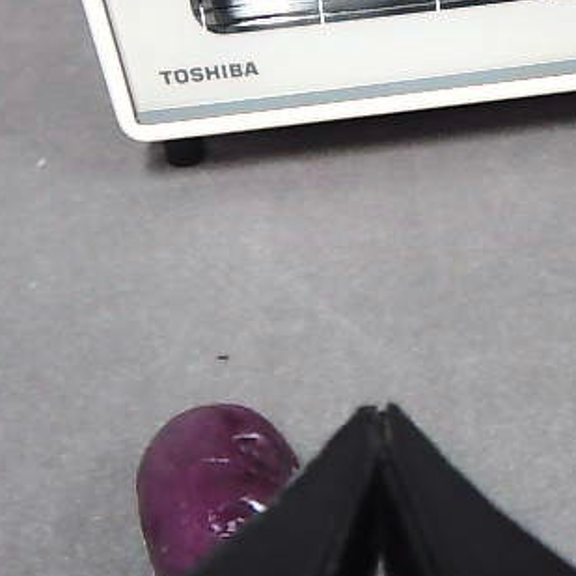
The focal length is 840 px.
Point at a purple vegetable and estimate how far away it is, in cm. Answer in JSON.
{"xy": [217, 465], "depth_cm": 21.0}
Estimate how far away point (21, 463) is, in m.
0.272
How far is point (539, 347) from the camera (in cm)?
29.2
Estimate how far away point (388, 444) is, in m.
0.114
